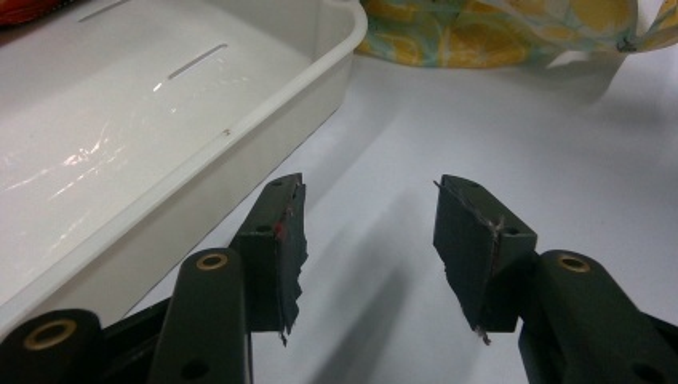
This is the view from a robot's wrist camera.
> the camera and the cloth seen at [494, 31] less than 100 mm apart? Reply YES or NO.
NO
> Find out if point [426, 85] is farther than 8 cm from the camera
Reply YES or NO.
YES
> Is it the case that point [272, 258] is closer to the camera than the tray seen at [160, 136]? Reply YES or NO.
YES
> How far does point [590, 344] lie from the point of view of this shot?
5.0 cm
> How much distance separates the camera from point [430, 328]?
11.5 cm
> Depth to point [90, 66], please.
15.8 cm
